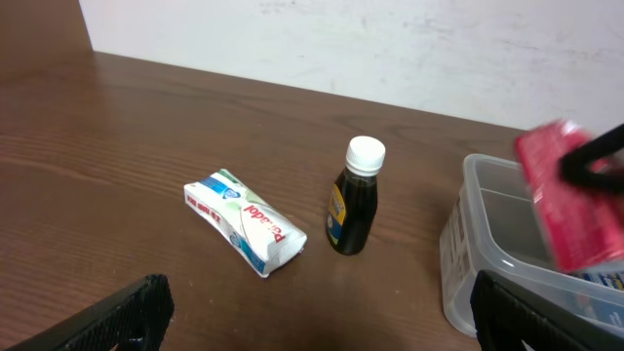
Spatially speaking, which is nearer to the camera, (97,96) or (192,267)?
(192,267)

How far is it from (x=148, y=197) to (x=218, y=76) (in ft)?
1.13

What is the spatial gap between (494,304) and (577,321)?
0.01m

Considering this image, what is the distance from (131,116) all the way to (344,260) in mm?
373

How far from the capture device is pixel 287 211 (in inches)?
13.40

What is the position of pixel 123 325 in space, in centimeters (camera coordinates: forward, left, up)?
(7.2, 4.4, -3.4)

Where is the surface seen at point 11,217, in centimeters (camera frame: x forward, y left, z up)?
(29.1, 28.1, -3.8)

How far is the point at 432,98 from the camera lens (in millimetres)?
572

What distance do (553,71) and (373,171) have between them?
0.46 m

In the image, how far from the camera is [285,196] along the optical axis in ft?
1.18

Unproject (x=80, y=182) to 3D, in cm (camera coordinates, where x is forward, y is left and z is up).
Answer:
(33.8, 25.2, -0.7)

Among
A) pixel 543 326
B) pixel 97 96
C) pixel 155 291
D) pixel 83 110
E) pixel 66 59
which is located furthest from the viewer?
pixel 66 59

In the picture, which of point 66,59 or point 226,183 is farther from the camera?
point 66,59

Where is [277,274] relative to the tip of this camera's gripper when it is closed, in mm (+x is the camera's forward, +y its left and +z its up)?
(182, 31, -52)

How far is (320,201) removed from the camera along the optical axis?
359mm

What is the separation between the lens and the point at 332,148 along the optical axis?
44.9 centimetres

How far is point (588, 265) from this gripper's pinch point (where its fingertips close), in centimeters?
15.1

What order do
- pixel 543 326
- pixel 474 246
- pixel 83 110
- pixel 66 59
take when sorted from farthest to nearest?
1. pixel 66 59
2. pixel 83 110
3. pixel 474 246
4. pixel 543 326

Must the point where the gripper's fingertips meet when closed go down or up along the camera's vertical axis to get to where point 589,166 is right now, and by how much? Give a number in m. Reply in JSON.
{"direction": "up", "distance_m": 0.039}

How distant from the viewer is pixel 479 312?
7.7cm

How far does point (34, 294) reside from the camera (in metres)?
0.24

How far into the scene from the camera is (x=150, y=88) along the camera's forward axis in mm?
534

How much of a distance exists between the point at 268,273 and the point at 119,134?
30.2cm

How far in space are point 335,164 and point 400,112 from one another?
220 millimetres

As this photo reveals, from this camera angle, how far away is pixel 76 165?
0.36 metres

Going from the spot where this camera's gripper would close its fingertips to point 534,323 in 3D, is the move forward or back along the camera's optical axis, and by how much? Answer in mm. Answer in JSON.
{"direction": "back", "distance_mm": 33}

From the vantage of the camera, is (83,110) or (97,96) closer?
(83,110)
